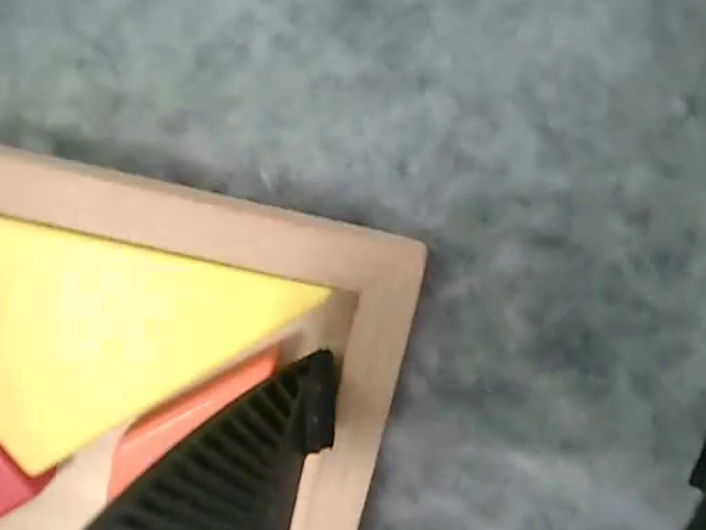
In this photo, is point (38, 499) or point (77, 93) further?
point (38, 499)

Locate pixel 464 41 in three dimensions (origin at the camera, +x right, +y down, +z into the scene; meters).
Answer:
(0.019, -0.038, 0.107)

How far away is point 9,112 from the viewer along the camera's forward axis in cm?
11.3

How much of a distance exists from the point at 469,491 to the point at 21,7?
122 mm

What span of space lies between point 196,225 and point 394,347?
0.041 m

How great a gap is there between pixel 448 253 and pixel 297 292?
29 mm

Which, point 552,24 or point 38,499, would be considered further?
point 38,499

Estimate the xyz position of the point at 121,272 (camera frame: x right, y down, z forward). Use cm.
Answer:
(-4.0, 0.1, 11.1)

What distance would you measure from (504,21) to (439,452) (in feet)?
0.270

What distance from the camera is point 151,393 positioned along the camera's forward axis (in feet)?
0.389

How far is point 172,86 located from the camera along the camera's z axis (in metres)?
0.111

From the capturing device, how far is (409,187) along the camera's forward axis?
114mm

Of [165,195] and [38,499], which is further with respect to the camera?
[38,499]

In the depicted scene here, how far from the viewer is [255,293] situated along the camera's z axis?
112 millimetres

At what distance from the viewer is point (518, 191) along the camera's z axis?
0.113 meters

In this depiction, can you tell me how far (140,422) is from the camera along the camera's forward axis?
124mm

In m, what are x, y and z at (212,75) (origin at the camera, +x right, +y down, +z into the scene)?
(-0.024, -0.033, 0.110)

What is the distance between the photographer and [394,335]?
0.372ft

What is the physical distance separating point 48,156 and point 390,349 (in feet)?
0.221

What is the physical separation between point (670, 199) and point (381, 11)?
6.1 cm

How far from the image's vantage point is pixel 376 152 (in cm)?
11.3
